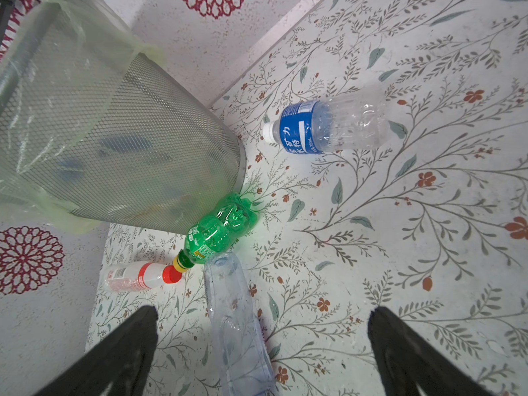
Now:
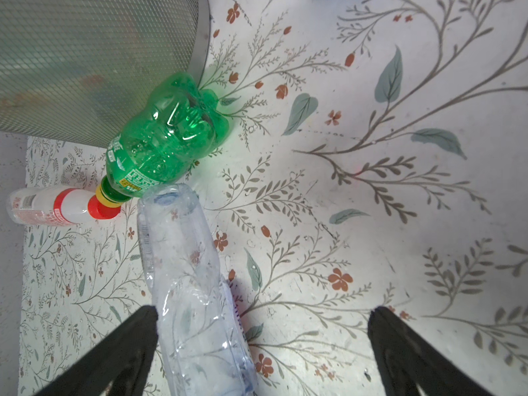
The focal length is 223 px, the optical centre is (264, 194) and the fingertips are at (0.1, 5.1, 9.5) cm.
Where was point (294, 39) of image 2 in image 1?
[291, 172]
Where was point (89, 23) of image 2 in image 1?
[186, 170]
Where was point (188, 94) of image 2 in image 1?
[236, 203]
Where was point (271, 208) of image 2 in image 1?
[283, 265]
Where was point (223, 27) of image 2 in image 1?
[253, 164]
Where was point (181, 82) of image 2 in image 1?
[232, 196]
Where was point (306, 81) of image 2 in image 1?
[298, 193]
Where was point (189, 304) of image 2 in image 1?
[230, 340]
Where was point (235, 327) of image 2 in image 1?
[262, 350]
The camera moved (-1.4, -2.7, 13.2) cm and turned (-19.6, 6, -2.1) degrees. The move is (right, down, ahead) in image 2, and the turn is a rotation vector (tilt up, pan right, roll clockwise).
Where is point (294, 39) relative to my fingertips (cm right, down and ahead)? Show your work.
Match in image 1: (291, 172)
Lens distortion: small, but non-square pixels can throw off triangulation
Depth ≈ 17.8 cm
Right of the camera ≈ 2.4 cm
Down from the camera ≈ -11.5 cm
From the fingertips = (right, down, depth) − fingertips = (2.4, -11.5, 17.8) − (0.1, 5.1, 9.5) = (2.3, -16.6, 8.3) cm
Would the fingertips close on that exact spot? no
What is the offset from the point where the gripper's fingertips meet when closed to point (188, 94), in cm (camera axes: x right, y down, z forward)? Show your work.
Match in image 1: (236, 203)
Lens distortion: small, but non-square pixels can throw off triangulation
Depth ≈ 17.2 cm
Right of the camera ≈ -5.9 cm
Down from the camera ≈ -7.2 cm
From the fingertips = (right, down, depth) − fingertips = (-5.9, -7.2, 17.2) − (0.1, 5.1, 9.5) = (-6.0, -12.3, 7.7) cm
Would the fingertips close on that exact spot? no
